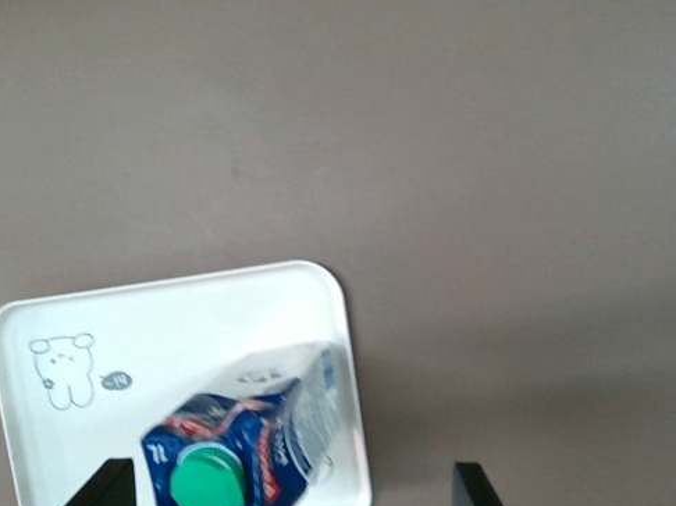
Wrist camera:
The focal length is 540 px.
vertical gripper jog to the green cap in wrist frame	Down by 34 mm.
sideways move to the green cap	Left by 43 mm.
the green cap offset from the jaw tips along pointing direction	68 mm.
